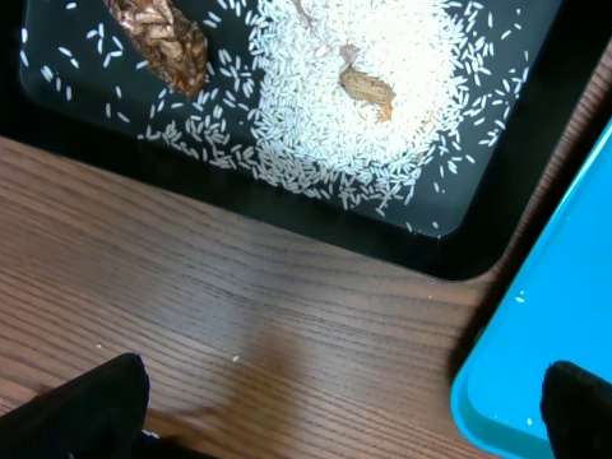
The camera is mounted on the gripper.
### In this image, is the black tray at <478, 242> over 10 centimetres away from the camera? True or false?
True.

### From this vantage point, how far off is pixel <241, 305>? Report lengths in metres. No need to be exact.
Around 0.26 metres.

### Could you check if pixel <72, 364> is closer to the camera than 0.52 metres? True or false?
True.

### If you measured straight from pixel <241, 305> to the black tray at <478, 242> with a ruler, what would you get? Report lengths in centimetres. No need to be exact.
14 centimetres or so.

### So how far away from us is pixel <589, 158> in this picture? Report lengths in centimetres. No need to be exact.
It's 21 centimetres away.

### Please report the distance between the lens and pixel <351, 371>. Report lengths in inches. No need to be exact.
Roughly 11 inches.

